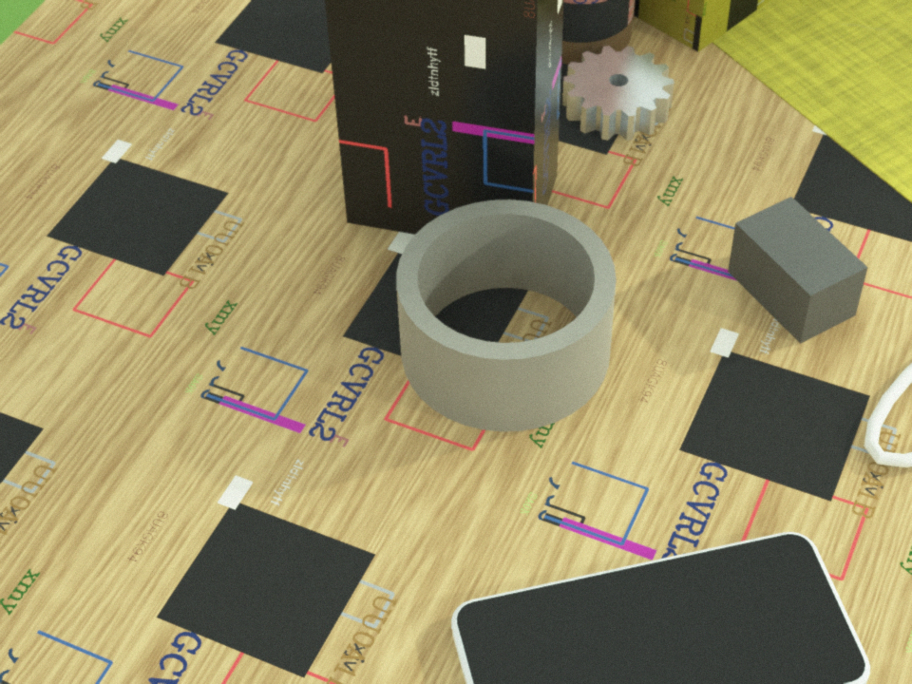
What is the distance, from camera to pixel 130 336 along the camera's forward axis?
0.734 metres

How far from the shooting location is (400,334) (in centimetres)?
70.6

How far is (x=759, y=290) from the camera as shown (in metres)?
0.735

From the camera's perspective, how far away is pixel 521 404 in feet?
2.229

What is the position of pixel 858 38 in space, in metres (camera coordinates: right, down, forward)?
(0.216, -0.163, 0.863)

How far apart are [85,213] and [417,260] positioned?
191 mm

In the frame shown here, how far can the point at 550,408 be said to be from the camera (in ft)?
2.256

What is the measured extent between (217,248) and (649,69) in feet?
0.789

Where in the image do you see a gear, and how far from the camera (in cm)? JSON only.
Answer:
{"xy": [617, 92], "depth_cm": 81.4}

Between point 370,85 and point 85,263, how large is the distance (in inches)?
6.62

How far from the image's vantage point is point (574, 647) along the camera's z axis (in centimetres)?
61.4

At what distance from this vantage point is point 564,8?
0.828m

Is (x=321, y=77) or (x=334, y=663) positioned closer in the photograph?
(x=334, y=663)

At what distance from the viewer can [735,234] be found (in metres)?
0.733

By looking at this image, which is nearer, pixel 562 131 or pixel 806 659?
pixel 806 659

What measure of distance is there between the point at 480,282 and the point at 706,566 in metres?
0.181

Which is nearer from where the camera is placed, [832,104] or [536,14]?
[536,14]

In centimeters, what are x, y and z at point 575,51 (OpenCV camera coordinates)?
(6.3, -15.3, 84.8)
